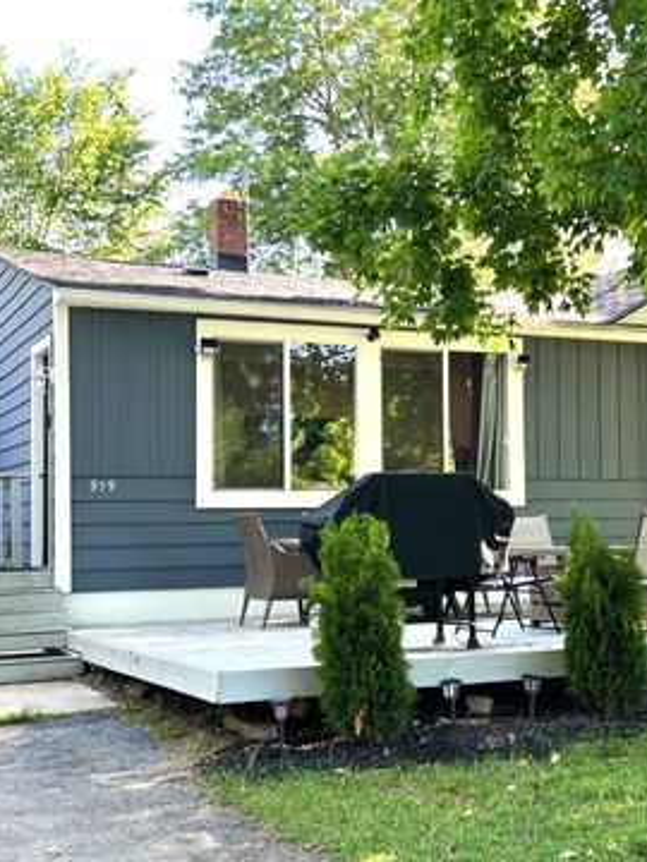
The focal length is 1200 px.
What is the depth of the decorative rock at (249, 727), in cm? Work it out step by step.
Edge pixels: (222, 723), (277, 734)
True size ~ 29.2 cm
Apparent size = sqrt((277 - 222)**2 + (734 - 723)**2) = 56 px
Distance = focal length * true size / apparent size = 1200 * 29.2 / 56 = 625.7 cm
